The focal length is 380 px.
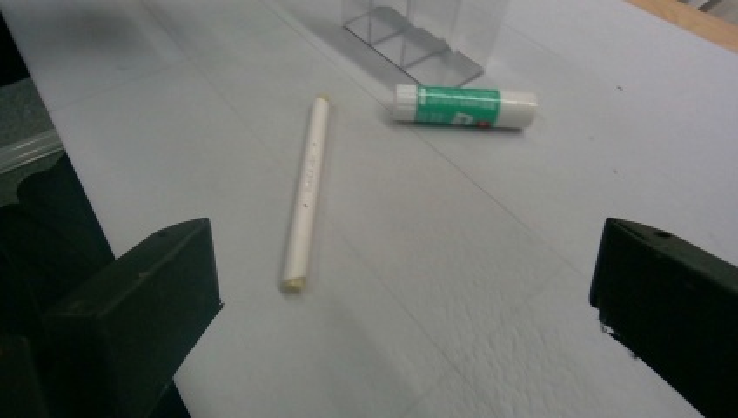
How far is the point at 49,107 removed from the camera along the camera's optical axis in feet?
0.898

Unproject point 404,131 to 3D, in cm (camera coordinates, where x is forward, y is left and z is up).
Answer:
(27.0, -2.7, 5.6)

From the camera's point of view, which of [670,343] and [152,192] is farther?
[152,192]

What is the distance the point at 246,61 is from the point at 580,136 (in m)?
0.266

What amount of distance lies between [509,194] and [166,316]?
0.711ft

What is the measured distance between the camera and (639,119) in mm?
286

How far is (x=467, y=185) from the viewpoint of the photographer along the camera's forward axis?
0.803 ft

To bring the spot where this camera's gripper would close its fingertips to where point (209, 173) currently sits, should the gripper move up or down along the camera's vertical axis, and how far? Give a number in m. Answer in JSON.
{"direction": "up", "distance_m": 0.032}

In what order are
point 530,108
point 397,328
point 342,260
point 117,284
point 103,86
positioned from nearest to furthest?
point 117,284, point 397,328, point 342,260, point 530,108, point 103,86

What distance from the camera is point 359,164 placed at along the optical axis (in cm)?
25.2

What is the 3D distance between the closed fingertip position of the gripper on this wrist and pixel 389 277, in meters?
0.100

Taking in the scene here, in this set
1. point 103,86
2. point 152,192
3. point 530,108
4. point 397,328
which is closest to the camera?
point 397,328

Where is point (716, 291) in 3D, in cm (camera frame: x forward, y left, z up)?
(6.2, -5.8, -1.4)

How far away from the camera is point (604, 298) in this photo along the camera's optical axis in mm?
86

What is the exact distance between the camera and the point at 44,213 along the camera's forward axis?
0.301 metres

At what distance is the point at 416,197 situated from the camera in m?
0.239

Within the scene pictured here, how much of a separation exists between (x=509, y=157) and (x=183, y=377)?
0.232 meters

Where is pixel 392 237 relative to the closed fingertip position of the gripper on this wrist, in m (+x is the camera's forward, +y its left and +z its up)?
(0.109, -0.006, -0.008)

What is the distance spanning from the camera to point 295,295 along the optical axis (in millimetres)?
201

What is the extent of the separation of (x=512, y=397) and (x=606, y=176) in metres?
0.163

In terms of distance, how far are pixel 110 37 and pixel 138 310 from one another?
1.175ft

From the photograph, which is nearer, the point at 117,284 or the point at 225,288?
the point at 117,284

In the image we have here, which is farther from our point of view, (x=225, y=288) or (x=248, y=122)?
(x=248, y=122)

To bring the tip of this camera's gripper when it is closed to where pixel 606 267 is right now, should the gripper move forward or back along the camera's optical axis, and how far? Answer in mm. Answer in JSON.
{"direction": "back", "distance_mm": 27}

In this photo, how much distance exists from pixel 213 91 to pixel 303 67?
74 millimetres

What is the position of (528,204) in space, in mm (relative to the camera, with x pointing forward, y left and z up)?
(237, -101, 3)

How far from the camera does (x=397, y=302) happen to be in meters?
0.200
